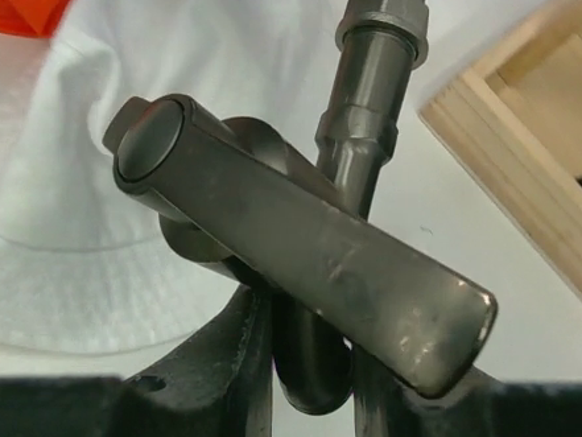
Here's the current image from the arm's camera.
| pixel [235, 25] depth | 0.27 meters. |
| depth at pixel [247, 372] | 0.08 meters. |
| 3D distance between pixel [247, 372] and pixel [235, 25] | 0.22 meters. |
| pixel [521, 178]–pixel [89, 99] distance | 0.27 meters. |
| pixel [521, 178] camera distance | 0.37 meters. |
